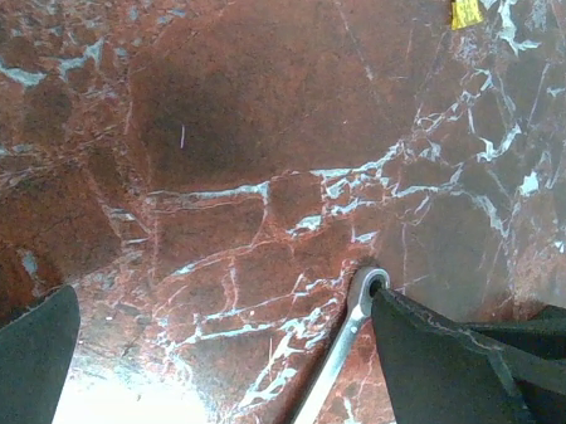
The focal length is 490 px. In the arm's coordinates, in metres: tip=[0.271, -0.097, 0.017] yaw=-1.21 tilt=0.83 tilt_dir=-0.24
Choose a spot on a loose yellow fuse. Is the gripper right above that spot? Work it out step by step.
Loose yellow fuse: pixel (464, 8)
Where the gripper would land: (169, 273)
Error right in the image ≈ 0.155 m
Error up in the image ≈ 0.104 m
Image right, in the arm's axes = (cos(yaw), sin(yaw)) = (cos(-1.21), sin(-1.21)) = (0.353, -0.936)
Image up, in the arm's axes = (-sin(yaw), cos(yaw)) = (0.936, 0.353)
Move = error right · image right + error up · image up = 0.155 · (0.353, -0.936) + 0.104 · (0.936, 0.353) = (0.152, -0.108) m
Target = tip + move = (0.271, -0.097) + (0.152, -0.108) = (0.423, -0.205) m
Distance to move = √(0.152² + (-0.108)²) = 0.186 m
Lined up (within 0.02 m)? 0.186 ≥ 0.02, so no
